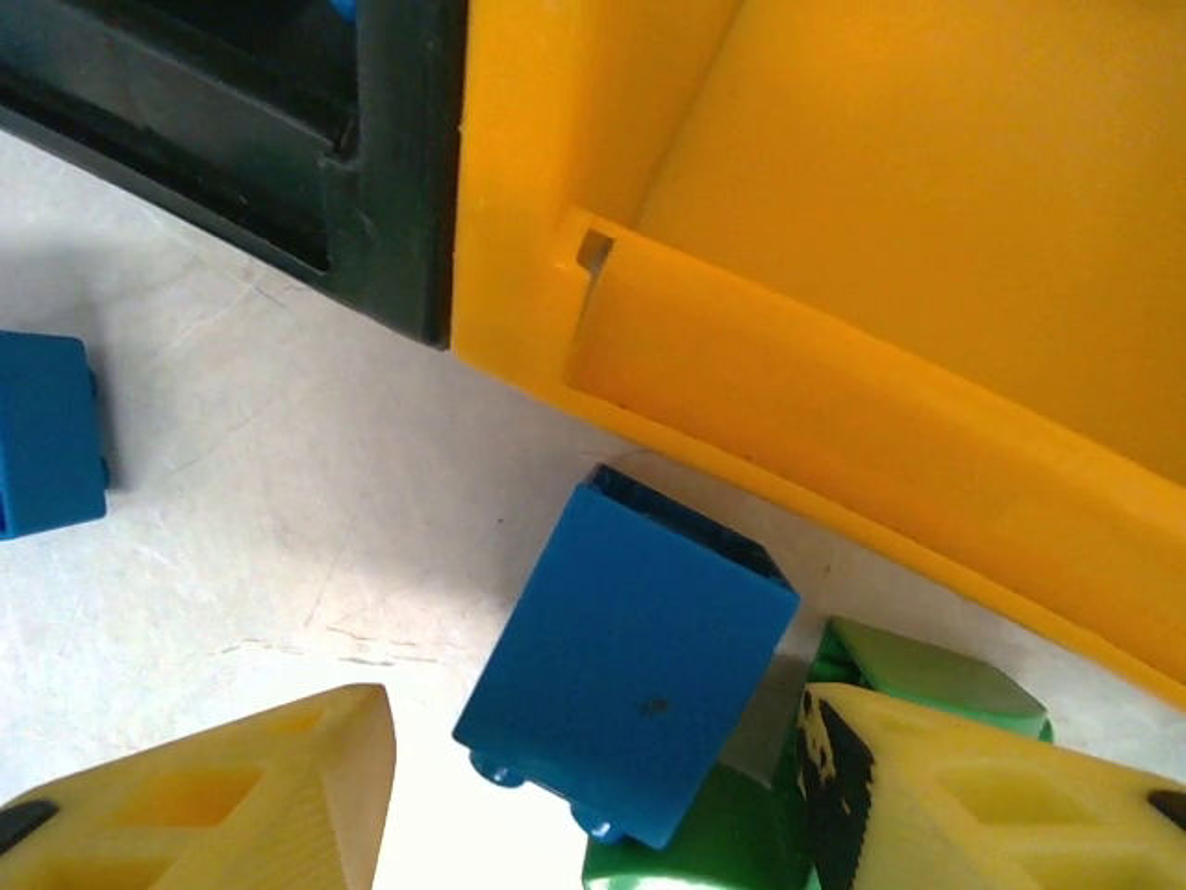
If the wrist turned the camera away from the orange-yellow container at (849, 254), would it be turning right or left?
Left.
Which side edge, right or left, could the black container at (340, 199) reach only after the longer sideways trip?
Right.
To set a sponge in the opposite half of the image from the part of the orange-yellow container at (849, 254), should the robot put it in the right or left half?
Left.
